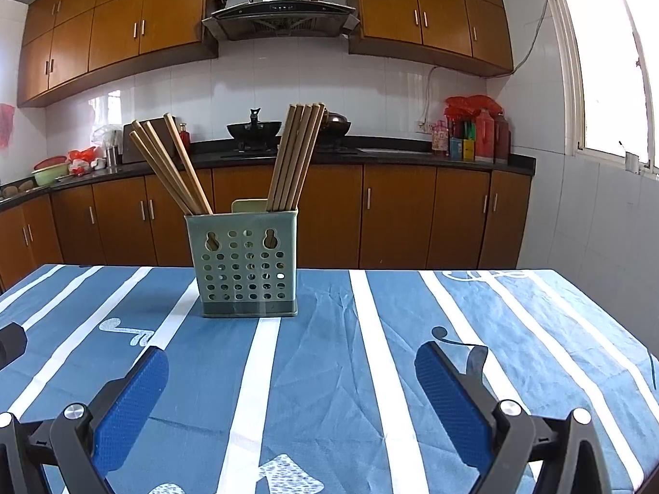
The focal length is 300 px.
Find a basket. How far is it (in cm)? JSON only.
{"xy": [243, 251], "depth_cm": 35.4}
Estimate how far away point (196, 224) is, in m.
0.335
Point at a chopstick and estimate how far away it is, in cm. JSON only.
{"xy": [163, 177], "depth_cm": 29.4}
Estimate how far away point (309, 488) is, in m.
0.174
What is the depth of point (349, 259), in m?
1.609
